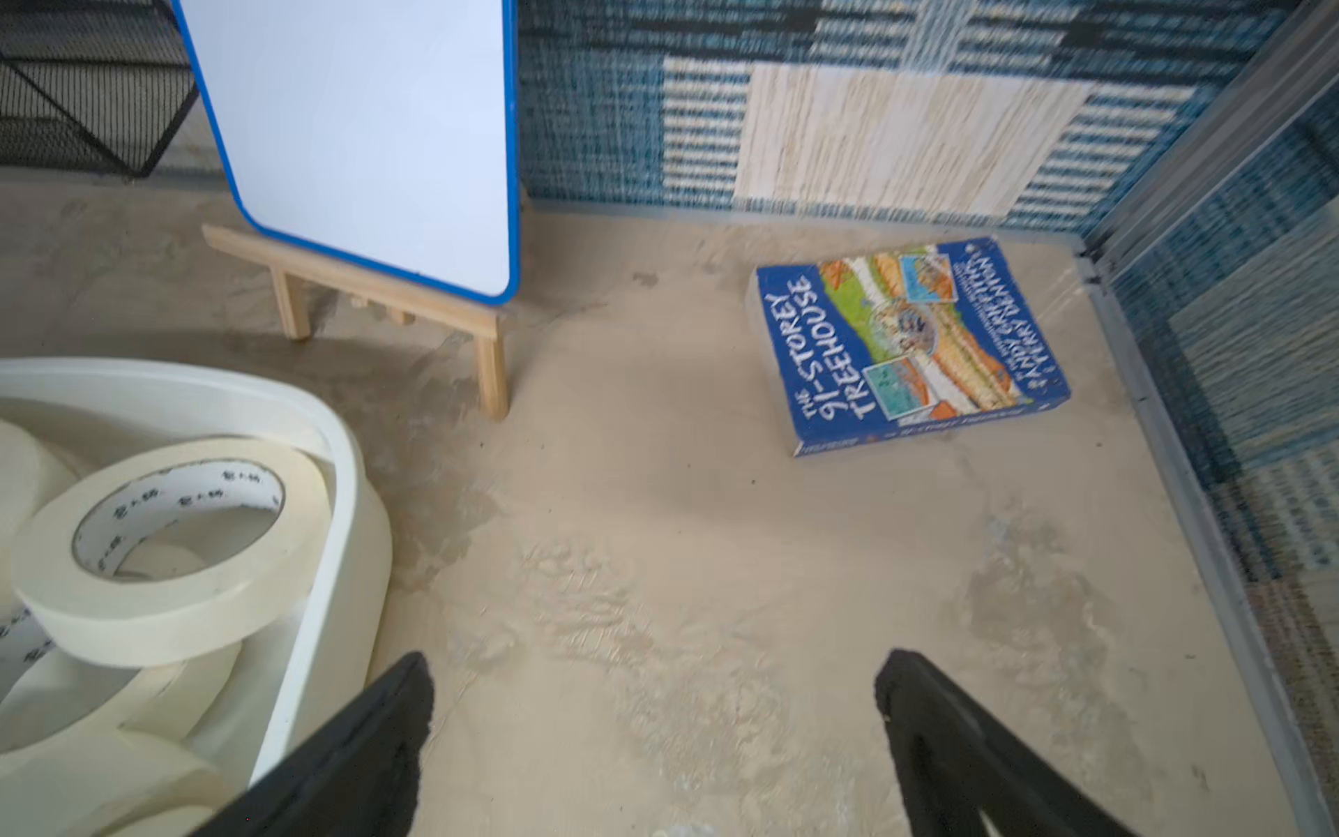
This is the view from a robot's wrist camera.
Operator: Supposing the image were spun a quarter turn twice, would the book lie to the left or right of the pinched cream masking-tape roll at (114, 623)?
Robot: Left
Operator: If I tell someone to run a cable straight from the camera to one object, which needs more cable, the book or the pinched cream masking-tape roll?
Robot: The book
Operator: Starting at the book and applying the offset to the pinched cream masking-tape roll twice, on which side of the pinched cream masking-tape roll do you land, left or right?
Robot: Left
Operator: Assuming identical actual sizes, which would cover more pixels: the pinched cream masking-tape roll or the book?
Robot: The pinched cream masking-tape roll
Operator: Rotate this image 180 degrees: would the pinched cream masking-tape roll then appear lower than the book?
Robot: No
